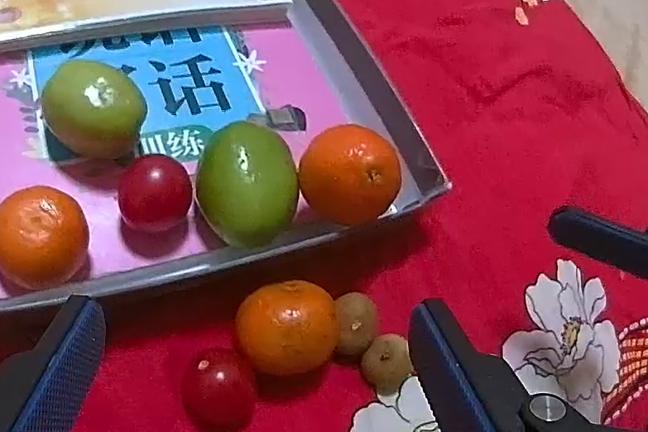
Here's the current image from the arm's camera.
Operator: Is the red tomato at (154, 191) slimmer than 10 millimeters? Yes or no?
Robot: No
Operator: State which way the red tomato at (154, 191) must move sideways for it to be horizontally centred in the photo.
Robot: Right
